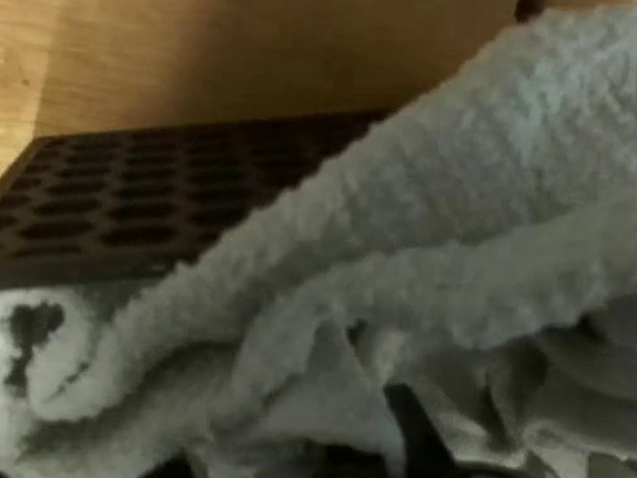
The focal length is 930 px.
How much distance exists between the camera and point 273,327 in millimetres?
141

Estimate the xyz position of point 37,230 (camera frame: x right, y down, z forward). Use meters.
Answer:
(-0.052, -0.002, 0.170)

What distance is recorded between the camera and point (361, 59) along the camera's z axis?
276mm

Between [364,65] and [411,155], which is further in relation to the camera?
[364,65]

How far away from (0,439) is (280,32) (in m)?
0.157

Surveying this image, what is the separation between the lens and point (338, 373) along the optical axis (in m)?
0.141

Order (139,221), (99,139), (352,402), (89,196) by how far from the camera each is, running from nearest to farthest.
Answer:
(352,402) < (139,221) < (89,196) < (99,139)

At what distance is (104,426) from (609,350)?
3.20 inches

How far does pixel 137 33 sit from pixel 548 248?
0.161 m

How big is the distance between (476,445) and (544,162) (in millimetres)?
50

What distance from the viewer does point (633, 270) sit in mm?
137

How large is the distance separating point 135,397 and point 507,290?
6.2 centimetres

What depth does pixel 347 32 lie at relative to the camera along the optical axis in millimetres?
273

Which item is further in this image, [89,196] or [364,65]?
[364,65]

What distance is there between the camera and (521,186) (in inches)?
5.75

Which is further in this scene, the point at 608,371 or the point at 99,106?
the point at 99,106

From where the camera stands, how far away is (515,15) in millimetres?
279

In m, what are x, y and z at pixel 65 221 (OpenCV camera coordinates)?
(-0.048, -0.003, 0.173)

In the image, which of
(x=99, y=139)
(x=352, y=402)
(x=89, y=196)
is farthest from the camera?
(x=99, y=139)

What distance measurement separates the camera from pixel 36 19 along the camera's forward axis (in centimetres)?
26.0

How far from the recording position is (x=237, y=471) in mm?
146

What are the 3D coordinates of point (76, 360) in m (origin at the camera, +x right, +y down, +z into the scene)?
(-0.040, 0.020, 0.149)

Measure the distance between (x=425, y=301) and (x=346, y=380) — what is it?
0.054 feet
